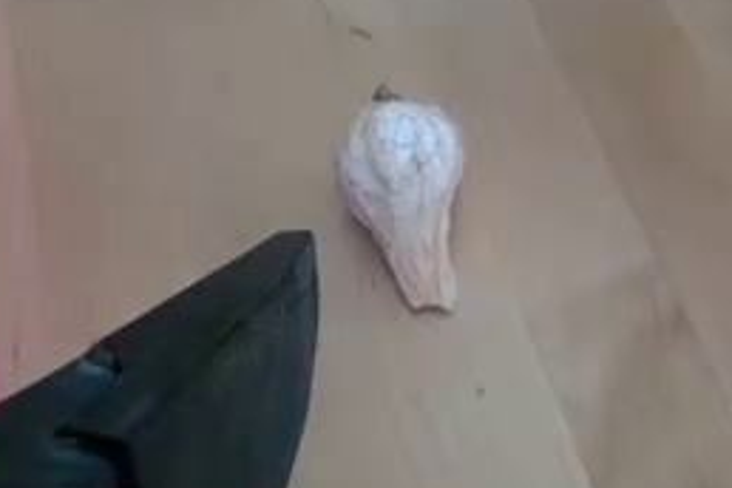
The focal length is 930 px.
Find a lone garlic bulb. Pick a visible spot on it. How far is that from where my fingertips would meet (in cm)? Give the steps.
Where the fingertips would meet: pixel (549, 287), depth: about 10.9 cm
Lone garlic bulb: pixel (409, 197), depth: about 27.7 cm
Ahead = object depth - fingertip depth = 27.7 - 10.9 = 16.8 cm
Right of the fingertips: about -2.5 cm
Down from the fingertips: about 0.2 cm
Total distance = sqrt(ahead^2 + right^2 + down^2) = sqrt(16.8^2 + (-2.5)^2 + 0.2^2) = 17.0 cm
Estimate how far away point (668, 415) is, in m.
0.273
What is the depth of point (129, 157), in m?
0.317
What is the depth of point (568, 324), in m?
0.287
